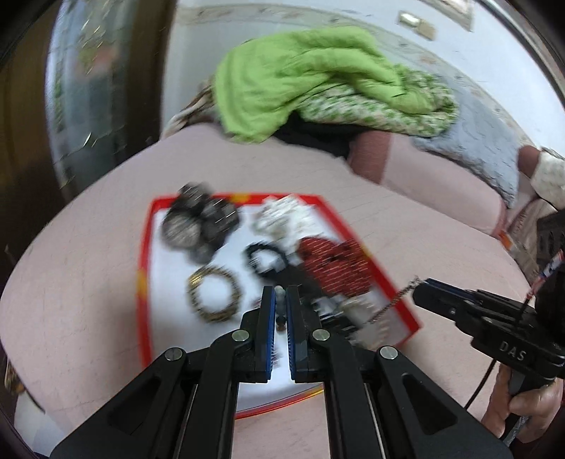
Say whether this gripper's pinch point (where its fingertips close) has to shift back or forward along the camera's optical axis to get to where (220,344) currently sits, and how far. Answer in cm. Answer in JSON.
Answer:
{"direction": "back", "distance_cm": 5.9}

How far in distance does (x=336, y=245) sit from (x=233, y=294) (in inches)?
5.48

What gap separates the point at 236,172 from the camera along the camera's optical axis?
427 mm

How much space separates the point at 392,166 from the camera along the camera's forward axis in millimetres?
592

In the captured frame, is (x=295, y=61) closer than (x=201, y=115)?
Yes

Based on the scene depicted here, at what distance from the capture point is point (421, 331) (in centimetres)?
22.5

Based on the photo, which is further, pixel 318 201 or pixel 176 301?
pixel 318 201

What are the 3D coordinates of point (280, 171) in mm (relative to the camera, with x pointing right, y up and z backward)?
(-1, 144, -471)

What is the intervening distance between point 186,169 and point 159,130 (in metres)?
0.686

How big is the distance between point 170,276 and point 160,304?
35 millimetres

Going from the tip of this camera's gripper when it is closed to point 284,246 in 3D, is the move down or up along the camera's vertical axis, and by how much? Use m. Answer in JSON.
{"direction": "up", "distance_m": 0.022}

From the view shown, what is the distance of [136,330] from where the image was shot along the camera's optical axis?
155mm

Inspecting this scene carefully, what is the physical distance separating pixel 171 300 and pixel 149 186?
247mm

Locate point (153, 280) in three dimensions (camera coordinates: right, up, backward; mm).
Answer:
(-134, -46, -196)

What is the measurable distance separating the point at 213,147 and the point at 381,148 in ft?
1.611

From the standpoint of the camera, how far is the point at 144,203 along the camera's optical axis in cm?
29.3

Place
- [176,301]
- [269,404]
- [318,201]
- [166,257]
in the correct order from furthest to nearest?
[318,201] → [166,257] → [176,301] → [269,404]

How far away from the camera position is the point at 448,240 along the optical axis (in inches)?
17.64

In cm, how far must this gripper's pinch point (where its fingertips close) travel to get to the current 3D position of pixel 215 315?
8.5

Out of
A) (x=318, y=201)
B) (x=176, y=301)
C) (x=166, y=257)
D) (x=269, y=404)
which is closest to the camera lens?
(x=269, y=404)

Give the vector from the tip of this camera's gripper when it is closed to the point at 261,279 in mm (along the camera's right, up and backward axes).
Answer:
(-20, -12, -98)

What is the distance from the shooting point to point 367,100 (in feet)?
1.797

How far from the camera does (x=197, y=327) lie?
172mm

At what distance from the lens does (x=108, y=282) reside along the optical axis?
179 mm

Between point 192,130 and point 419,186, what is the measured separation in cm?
74.7

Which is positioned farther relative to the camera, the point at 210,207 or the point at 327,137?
the point at 327,137

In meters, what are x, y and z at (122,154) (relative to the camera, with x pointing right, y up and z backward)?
(-0.660, 0.340, -0.676)
